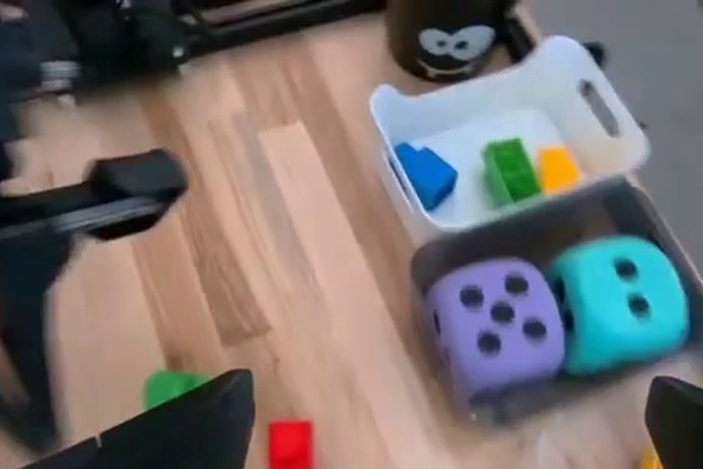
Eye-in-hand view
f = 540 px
1. Suppose the image is mirrored top-to-bottom; is the cyan die near column 615, row 281 then positioned lower in it than the green brick near column 511, row 182?
no
2. With left and right reversed by mistake, which of the cyan die near column 615, row 281 or the purple die near column 490, row 301 would be picked as 'the one on the left'?
the cyan die
3. To keep a tool well away from the cyan die near column 615, row 281, on which side of the purple die near column 490, row 301 should it wait, left or right in the image?
left
